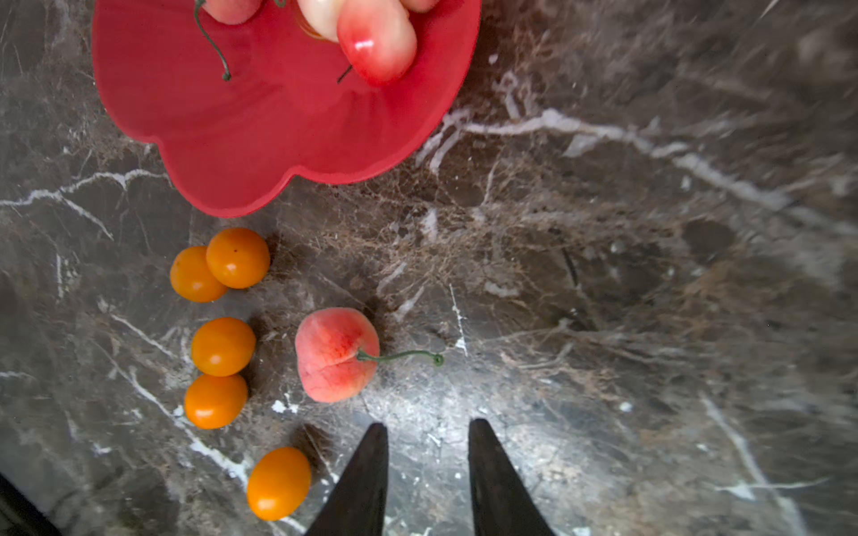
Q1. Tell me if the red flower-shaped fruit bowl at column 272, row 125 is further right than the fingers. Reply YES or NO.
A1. NO

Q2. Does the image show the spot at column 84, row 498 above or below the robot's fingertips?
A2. below

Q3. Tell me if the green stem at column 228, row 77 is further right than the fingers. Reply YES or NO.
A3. NO

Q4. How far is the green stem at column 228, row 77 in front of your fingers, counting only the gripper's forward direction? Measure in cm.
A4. about 14.3 cm

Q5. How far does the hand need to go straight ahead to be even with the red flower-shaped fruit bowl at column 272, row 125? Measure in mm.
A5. about 120 mm

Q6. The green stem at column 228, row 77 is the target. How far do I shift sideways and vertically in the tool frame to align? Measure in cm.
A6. left 12.1 cm; up 10.2 cm

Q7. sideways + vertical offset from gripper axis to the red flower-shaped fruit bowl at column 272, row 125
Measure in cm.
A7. left 8.8 cm; up 7.9 cm

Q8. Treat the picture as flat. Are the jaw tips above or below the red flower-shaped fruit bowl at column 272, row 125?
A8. below

